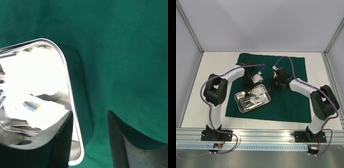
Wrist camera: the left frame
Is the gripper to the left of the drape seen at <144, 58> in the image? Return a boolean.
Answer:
True
